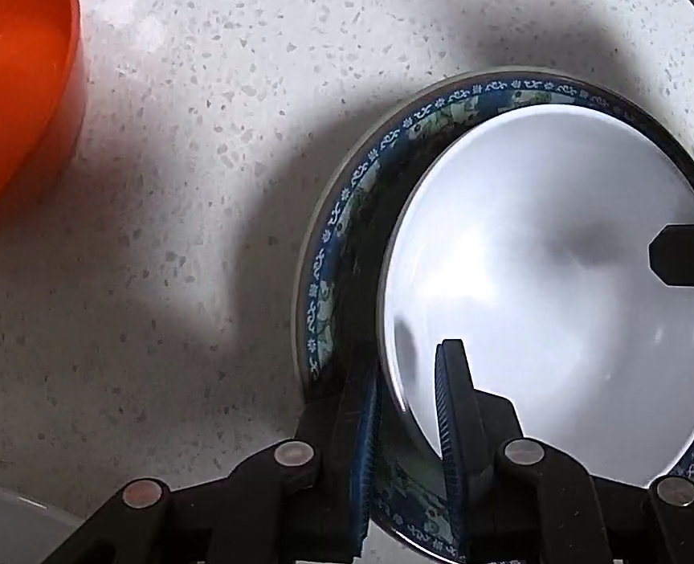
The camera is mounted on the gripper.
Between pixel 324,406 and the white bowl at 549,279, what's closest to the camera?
Pixel 324,406
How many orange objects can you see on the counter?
There is one orange object.
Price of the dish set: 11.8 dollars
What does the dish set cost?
The dish set costs 11.8 dollars.
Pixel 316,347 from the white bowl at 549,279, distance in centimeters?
7.7cm
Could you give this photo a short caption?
Gripper at the rim of nested dishes
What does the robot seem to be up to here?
Gripping or placing a stacked bowl
